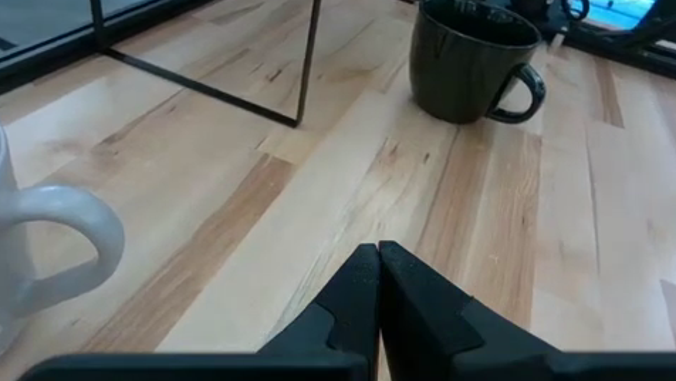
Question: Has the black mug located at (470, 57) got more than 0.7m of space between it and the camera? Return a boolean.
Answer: false

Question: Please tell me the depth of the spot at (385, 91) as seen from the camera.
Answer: That's 0.457m.

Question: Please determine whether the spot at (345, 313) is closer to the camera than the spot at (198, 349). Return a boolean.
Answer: true

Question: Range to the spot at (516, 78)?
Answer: Roughly 0.407m.

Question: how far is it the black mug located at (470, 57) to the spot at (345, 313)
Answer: Roughly 0.349m in a straight line.

